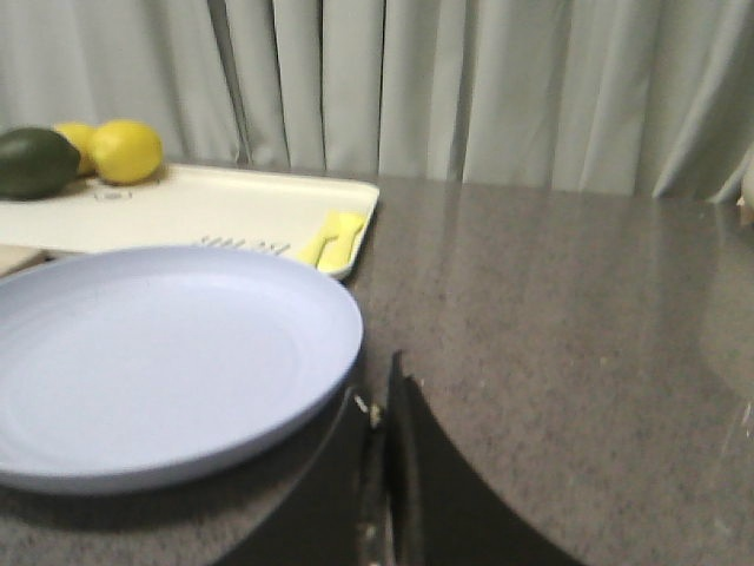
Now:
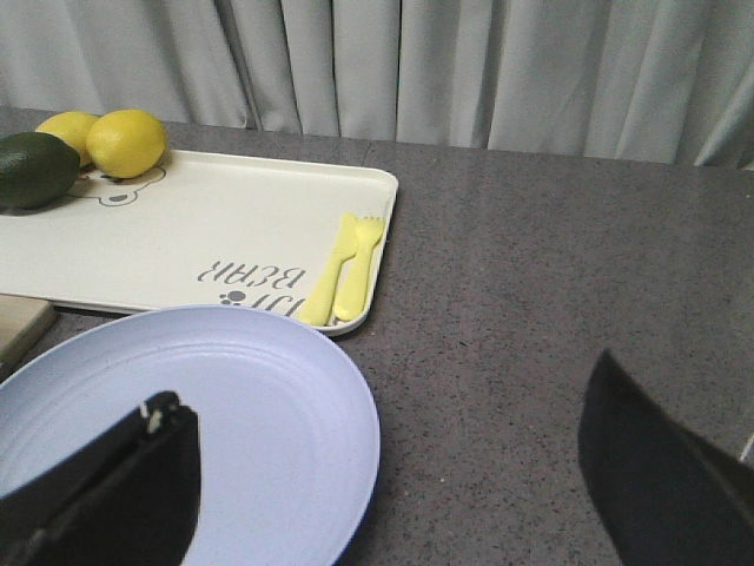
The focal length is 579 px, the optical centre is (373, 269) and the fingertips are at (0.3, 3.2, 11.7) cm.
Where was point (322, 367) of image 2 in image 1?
[307, 291]
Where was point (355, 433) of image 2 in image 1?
[339, 326]
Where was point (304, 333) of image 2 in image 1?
[292, 267]
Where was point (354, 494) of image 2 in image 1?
[337, 365]
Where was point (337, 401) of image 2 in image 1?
[323, 309]
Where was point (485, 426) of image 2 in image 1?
[464, 349]
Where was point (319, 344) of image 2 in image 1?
[306, 274]
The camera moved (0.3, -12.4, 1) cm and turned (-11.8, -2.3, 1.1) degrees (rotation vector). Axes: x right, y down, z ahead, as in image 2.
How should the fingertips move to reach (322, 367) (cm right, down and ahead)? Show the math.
In image 1: (307, 291)
Lens distortion: small
Corrected for the turn = (307, 291) rotated by (11.8, 2.3, -1.1) degrees = (329, 172)
Parallax in y = 172 - 367 = -195 px
Pixels from centre = 172 - 269 = -97 px
Depth = (focal length * move down - pixels from centre * move ahead) / parallax = (579 * (-12.4) - (-97) * 1) / (-195) = (-7179.6 - (-97)) / (-195) = -7082.6 / (-195) = 36.3 cm
Right of the camera = (x - centre x) * depth / focal length = (322 - 373) * 36.3 / 579 = -3.2 cm
Down from the camera = (y - centre y) * depth / focal length = (367 - 269) * 36.3 / 579 = 6.1 cm
From the fingertips = (right, down, depth) - fingertips = (-3.2, 6.1, 36.3) - (0.3, 3.2, 11.7) = (-3.5, 2.9, 24.6) cm
Would the fingertips close on that exact spot? no
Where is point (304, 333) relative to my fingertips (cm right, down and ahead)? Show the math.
In image 1: (292, 267)
Lens distortion: small
Corrected for the turn = (292, 267) rotated by (11.8, 2.3, -1.1) degrees = (313, 148)
Parallax in y = 148 - 333 = -185 px
Pixels from centre = 148 - 269 = -121 px
Depth = (focal length * move down - pixels from centre * move ahead) / parallax = (579 * (-12.4) - (-121) * 1) / (-185) = (-7179.6 - (-121)) / (-185) = -7058.6 / (-185) = 38.2 cm
Right of the camera = (x - centre x) * depth / focal length = (304 - 373) * 38.2 / 579 = -4.6 cm
Down from the camera = (y - centre y) * depth / focal length = (333 - 269) * 38.2 / 579 = 4.2 cm
From the fingertips = (right, down, depth) - fingertips = (-4.6, 4.2, 38.2) - (0.3, 3.2, 11.7) = (-4.9, 1.0, 26.5) cm
Would the fingertips close on that exact spot? no
